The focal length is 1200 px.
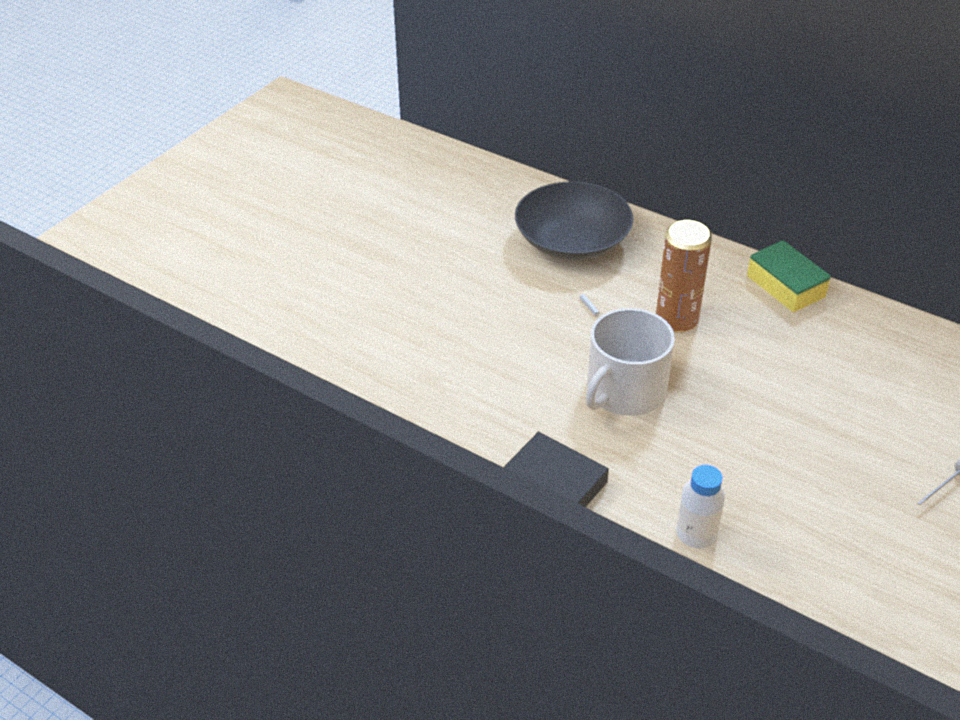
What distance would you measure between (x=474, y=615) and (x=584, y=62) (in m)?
1.229

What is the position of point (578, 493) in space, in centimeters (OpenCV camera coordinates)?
(10.1, 13.7, 124.0)

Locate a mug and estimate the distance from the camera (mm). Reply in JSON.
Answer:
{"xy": [625, 378], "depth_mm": 1315}

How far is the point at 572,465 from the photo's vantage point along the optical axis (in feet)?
4.160

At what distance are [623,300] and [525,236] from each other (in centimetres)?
14.9

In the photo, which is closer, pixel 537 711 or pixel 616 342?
pixel 537 711

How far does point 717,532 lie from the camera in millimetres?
1217

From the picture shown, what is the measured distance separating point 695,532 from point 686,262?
0.332 metres

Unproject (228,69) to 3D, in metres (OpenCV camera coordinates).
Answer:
(-0.646, -0.746, 3.093)

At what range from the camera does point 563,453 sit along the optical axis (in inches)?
50.40

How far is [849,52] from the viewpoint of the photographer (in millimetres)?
1673

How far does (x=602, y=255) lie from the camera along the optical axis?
1.563 m

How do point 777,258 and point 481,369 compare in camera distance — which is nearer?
point 481,369

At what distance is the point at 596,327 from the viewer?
1349 mm

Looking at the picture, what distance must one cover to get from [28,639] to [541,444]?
0.865 meters

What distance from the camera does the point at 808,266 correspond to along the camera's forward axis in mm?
1488

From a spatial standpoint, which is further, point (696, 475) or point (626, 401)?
point (626, 401)

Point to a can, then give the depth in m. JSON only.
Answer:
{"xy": [683, 274], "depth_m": 1.387}

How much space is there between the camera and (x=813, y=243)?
1.895 metres
